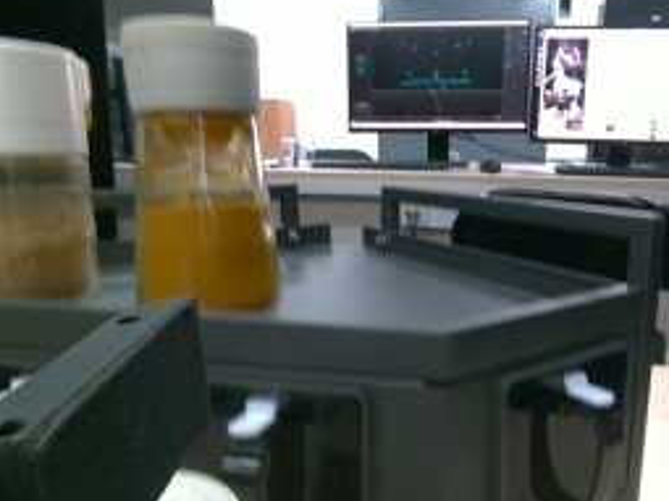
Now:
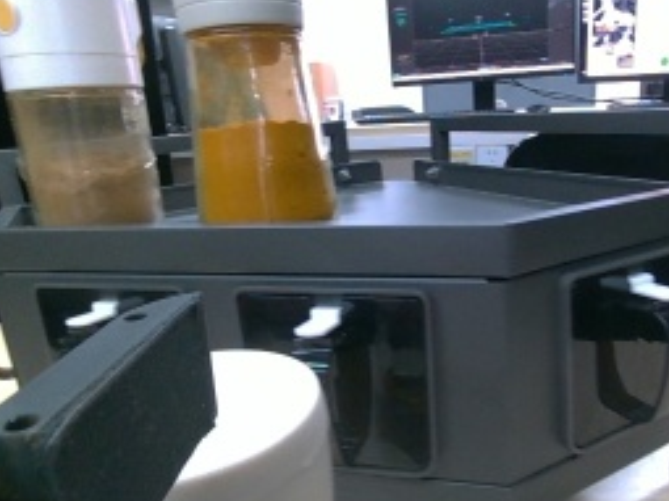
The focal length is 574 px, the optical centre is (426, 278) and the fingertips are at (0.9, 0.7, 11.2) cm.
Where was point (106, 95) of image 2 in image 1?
[47, 163]
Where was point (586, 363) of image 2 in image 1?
[520, 456]
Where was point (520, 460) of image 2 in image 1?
out of view
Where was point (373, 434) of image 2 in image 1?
out of view
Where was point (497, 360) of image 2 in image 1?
[435, 460]
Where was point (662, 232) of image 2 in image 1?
[597, 333]
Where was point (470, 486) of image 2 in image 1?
out of view
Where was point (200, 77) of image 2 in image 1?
[149, 155]
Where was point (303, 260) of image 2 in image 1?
[241, 350]
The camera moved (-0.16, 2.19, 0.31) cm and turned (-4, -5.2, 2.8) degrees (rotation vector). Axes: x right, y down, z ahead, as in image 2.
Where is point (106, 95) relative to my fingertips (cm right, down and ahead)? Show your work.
Same point in image 1: (47, 163)
Lens distortion: small
With the camera's turn undone = (47, 163) rotated by (4, 5.2, -2.8) degrees = (107, 145)
Shift in y = 145 - 95 = 50 px
Pixels from centre = 145 - 278 = -133 px
Depth = (focal length × move down - pixels from centre × move ahead) / shift = (574 × 2.19 - (-133) × 0.31) / 50 = (1257.06 - (-41.23)) / 50 = 1298.29 / 50 = 26.0 cm
Right of the camera ≈ -14.6 cm
Down from the camera ≈ -8.4 cm
Offset = (right, down, depth) - fingertips = (-14.6, -8.4, 26.0) - (0.9, 0.7, 11.2) = (-15.5, -9.1, 14.8) cm
Is that point where the fingertips would close? no
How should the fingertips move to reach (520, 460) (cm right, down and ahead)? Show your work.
Same point in image 1: out of view, so can't triangulate
Estimated depth ≈ 21.9 cm
Right of the camera = (x - centre x) × depth / focal length = (520 - 426) × 21.9 / 574 = 3.6 cm
Down from the camera = (y - centre y) × depth / focal length = (460 - 278) × 21.9 / 574 = 6.9 cm
Offset = (right, down, depth) - fingertips = (3.6, 6.9, 21.9) - (0.9, 0.7, 11.2) = (2.7, 6.2, 10.7) cm
Is that point where the fingertips would close? no
